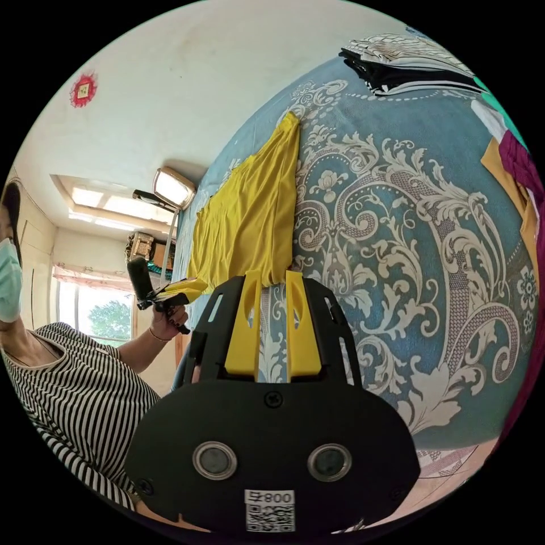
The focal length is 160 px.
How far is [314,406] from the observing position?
0.139 ft

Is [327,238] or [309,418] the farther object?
[327,238]

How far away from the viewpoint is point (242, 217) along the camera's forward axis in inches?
15.64

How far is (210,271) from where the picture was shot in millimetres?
515

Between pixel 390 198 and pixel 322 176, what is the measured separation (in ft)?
0.45

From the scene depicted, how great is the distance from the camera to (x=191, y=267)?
765 millimetres

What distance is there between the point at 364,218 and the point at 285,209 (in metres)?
0.14

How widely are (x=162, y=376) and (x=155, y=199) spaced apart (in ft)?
12.92

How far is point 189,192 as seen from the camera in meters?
1.19

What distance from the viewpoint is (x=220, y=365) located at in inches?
2.36

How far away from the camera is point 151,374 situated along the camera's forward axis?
9.070ft

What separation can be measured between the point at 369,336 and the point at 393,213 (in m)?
0.15

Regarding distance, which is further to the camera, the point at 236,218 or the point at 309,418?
the point at 236,218

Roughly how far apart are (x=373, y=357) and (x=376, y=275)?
0.10 metres

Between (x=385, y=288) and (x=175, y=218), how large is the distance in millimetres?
1875

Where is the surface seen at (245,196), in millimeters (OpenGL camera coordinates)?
(-81, 223, -412)

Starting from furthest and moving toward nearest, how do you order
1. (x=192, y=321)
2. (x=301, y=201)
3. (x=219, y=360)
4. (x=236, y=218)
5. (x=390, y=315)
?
(x=192, y=321) > (x=236, y=218) > (x=301, y=201) > (x=390, y=315) > (x=219, y=360)

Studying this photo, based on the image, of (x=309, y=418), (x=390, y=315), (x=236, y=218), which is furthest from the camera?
(x=236, y=218)

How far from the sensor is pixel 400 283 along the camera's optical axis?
140mm

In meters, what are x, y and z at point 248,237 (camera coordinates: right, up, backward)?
(-0.056, 0.084, -0.338)

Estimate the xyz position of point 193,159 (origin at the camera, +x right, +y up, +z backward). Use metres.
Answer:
(-0.634, 0.912, -0.952)

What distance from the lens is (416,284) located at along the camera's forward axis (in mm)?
128

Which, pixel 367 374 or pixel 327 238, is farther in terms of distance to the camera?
pixel 327 238
